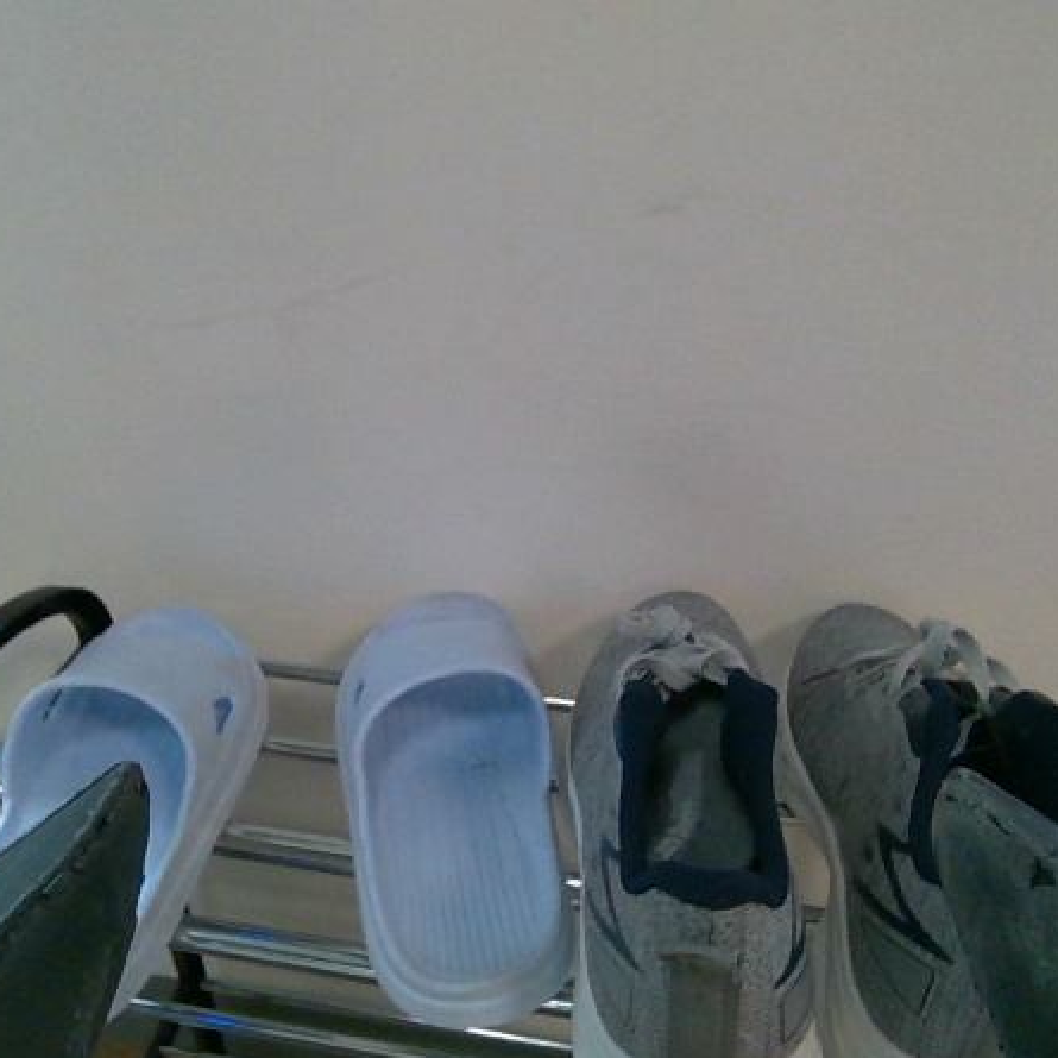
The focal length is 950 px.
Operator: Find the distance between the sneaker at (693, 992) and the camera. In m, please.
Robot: About 0.267 meters
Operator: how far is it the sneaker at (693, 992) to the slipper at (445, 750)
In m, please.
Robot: About 0.209 meters
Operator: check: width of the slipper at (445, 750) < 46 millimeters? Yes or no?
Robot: No
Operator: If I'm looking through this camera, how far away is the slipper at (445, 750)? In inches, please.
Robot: About 18.1 inches
